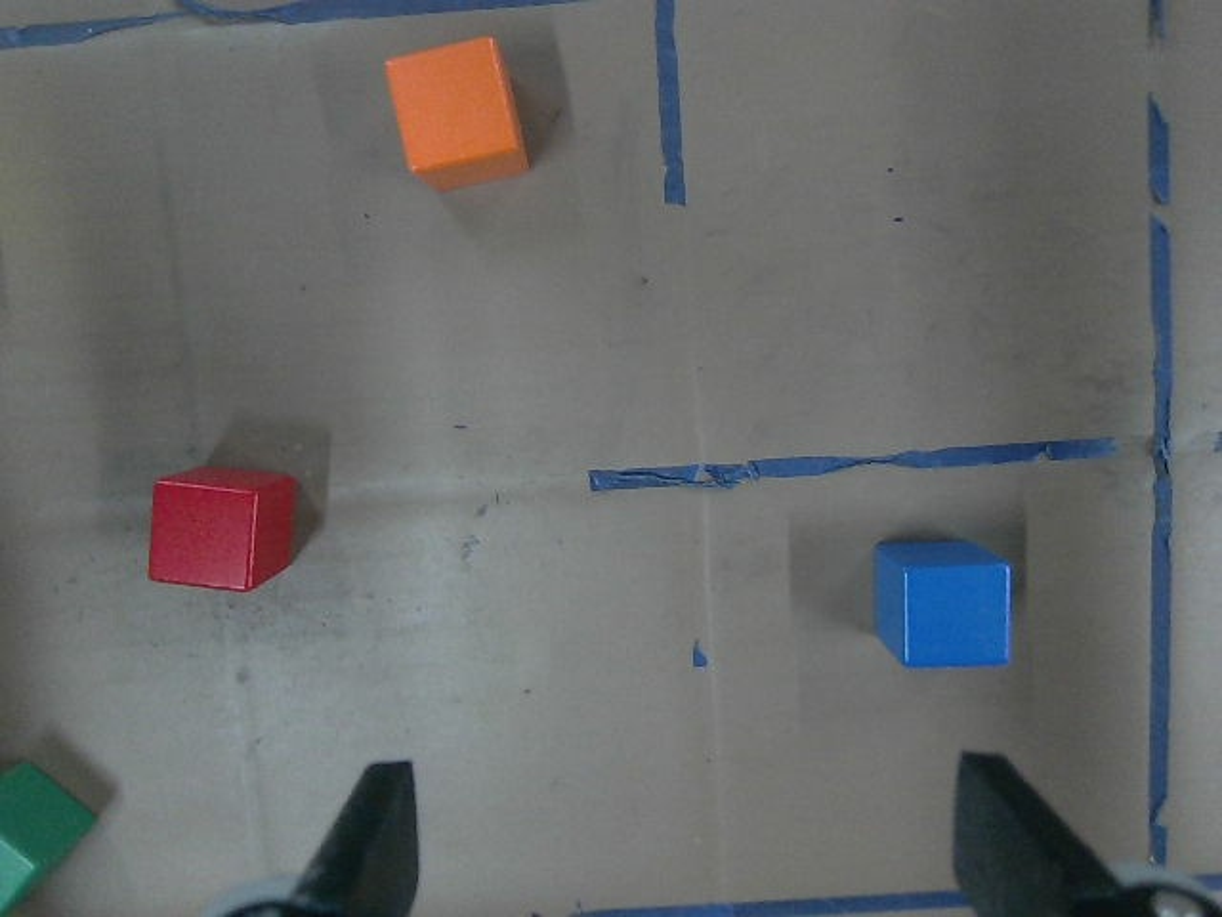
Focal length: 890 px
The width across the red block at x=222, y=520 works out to 2.5 inches.
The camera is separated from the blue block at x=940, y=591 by 15.9 inches.
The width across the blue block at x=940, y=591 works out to 2.5 inches.
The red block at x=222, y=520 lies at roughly 16.1 inches from the camera.
